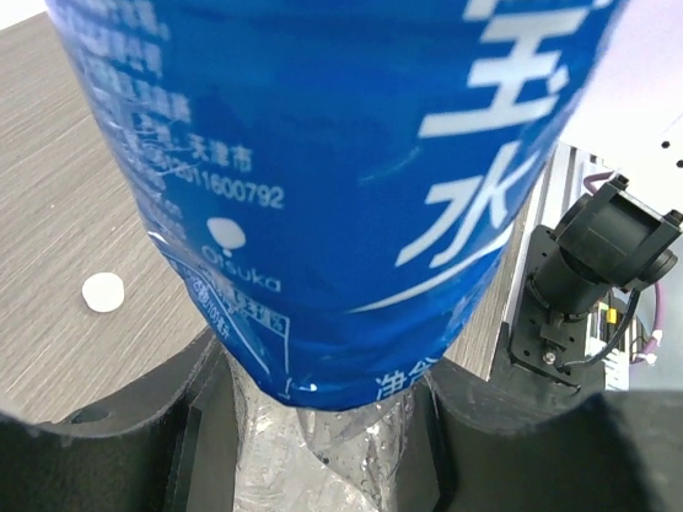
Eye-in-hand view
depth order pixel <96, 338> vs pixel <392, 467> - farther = pixel <96, 338>
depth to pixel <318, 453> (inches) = 4.4
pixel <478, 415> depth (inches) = 2.9
